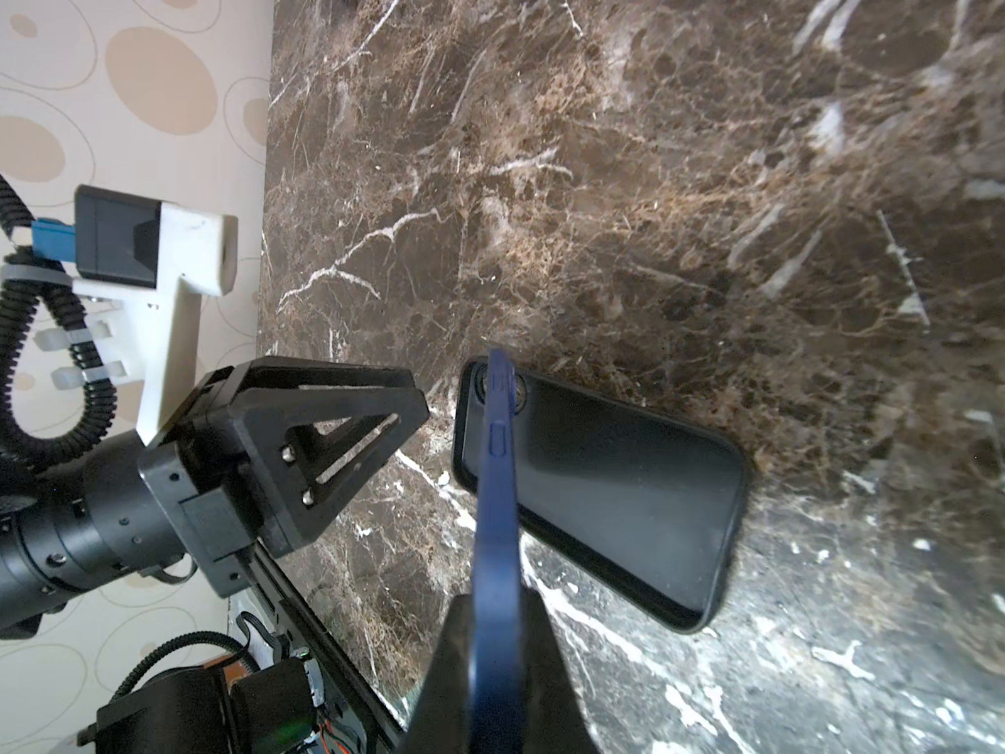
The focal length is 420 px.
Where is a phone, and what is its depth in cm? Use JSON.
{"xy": [630, 482], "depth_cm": 18.1}
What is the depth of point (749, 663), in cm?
14.9
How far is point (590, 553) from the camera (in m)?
0.195
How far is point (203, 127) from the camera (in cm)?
53.2
